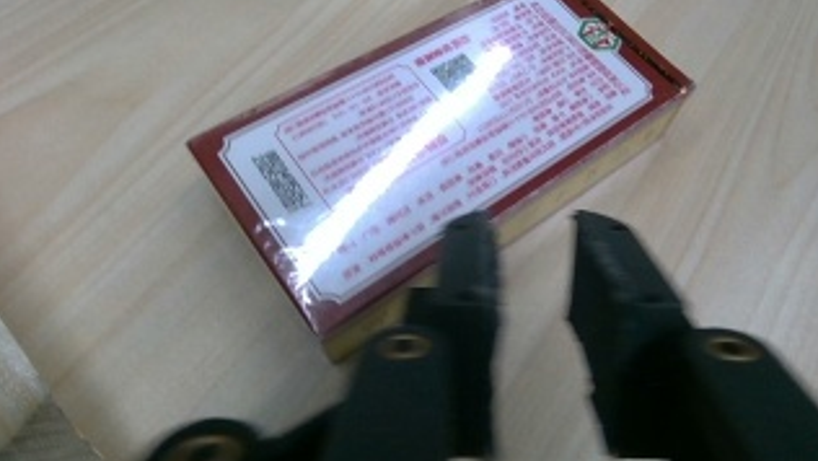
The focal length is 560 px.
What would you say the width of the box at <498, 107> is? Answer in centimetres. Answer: Approx. 6.1 centimetres
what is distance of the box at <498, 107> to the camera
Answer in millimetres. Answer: Approx. 146 millimetres
